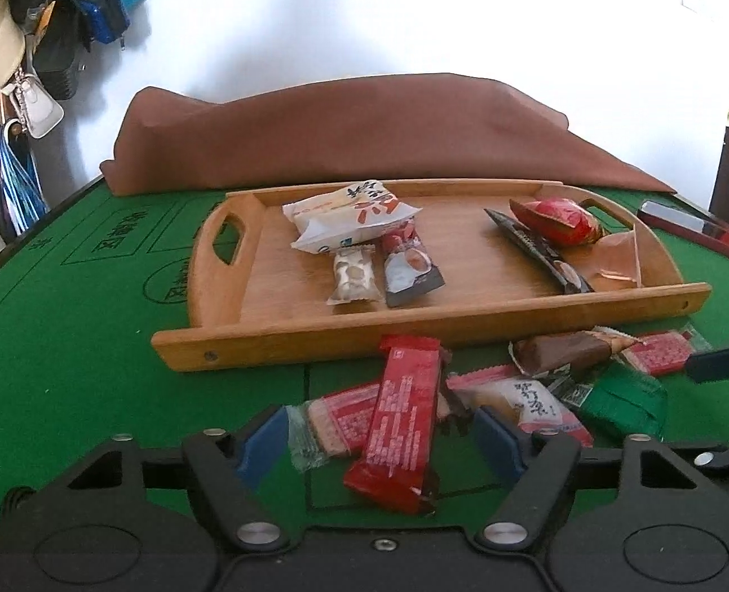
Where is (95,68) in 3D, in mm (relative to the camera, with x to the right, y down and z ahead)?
(-700, -591, 803)

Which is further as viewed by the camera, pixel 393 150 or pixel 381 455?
pixel 393 150

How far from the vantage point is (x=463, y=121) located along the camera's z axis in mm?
570

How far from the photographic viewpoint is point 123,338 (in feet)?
0.829

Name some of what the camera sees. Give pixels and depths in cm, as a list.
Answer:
- red snack bar (401, 413): 16.9 cm

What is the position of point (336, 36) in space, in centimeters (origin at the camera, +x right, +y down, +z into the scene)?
(-7.1, -60.8, 84.9)

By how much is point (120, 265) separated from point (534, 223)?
36.9cm

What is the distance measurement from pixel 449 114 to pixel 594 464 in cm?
58.1

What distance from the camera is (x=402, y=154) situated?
0.523 metres

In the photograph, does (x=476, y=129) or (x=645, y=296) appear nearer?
(x=645, y=296)

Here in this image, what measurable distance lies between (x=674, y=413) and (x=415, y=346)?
153mm

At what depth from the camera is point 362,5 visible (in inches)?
32.00

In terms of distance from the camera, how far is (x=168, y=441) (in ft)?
0.594

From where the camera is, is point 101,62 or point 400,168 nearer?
point 400,168

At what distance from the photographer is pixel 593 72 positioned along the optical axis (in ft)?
2.974

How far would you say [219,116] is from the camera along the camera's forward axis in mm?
492

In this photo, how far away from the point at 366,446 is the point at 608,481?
0.096 m

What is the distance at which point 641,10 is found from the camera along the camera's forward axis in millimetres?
790
